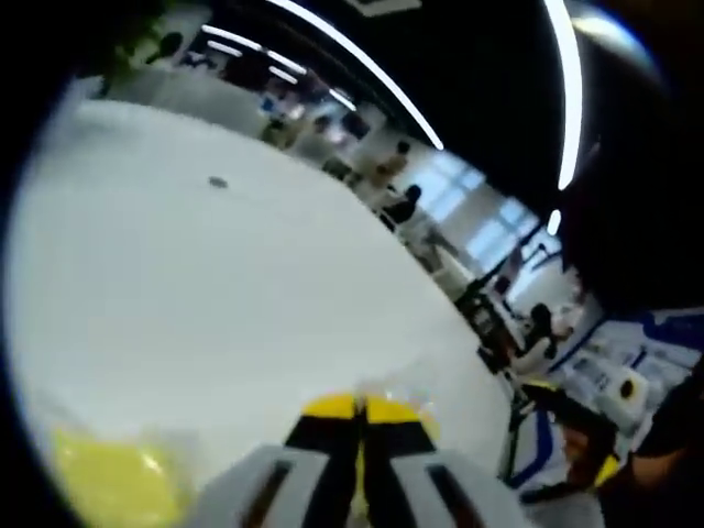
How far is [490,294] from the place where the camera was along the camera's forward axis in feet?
2.47

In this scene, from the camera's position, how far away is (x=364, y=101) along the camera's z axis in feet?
13.94

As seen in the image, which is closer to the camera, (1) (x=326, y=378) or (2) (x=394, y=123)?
(1) (x=326, y=378)

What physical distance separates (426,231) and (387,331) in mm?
4358

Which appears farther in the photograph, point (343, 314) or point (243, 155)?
point (243, 155)

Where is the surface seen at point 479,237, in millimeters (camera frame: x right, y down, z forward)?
(2156, -875, 3802)

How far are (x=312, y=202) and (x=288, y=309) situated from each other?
0.39 metres

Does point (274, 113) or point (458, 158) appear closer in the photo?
point (274, 113)

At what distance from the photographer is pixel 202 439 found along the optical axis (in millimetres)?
89

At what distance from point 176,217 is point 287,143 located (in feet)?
8.18

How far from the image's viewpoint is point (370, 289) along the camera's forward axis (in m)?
0.39

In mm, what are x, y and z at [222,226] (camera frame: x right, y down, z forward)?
(-174, -73, 244)

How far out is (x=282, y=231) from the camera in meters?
0.34

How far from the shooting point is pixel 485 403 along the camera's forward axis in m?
0.37

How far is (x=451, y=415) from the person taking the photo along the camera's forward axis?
0.27 meters

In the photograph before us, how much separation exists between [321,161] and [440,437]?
102.65 inches

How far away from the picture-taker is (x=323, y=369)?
0.20 m

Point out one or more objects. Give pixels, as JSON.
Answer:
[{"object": "blurred yellow sample", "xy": [105, 484]}]
